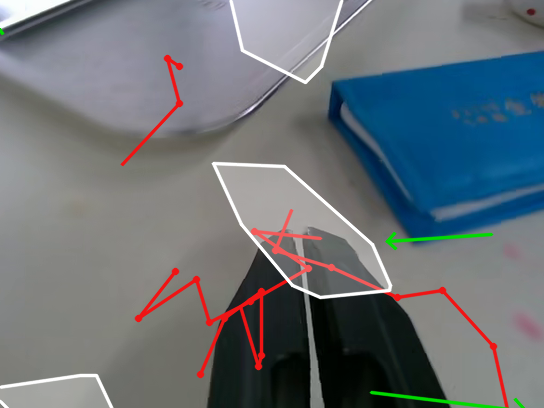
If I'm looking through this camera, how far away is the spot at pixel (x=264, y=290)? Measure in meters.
0.069
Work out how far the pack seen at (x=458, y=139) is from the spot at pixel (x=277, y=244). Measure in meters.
0.116
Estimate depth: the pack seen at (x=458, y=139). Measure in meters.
0.160
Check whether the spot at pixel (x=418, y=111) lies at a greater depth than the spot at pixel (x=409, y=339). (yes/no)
Yes.
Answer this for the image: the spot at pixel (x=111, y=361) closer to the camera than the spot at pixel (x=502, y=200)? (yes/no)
Yes.
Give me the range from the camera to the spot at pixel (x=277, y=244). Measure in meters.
0.086
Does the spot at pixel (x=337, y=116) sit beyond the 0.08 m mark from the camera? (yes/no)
Yes.
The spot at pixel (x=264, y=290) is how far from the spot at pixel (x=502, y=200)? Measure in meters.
0.130
